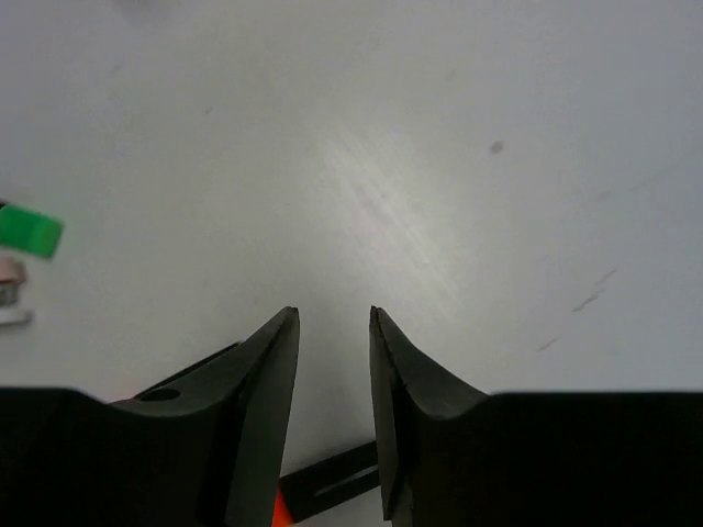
The distance separating the surface at [647, 266] and the surface at [162, 329] is roughly 0.317 metres.
The distance from the surface at [352, 32] to the surface at [509, 373] is 0.248 metres.
The distance between the lens and the surface at [339, 304] is 0.275 metres.
Relative to the camera, the surface at [333, 484] sits at a depth of 0.255 metres.
In the real scene, the surface at [339, 304] and the surface at [333, 484] are separated by 0.108 metres, point to point.
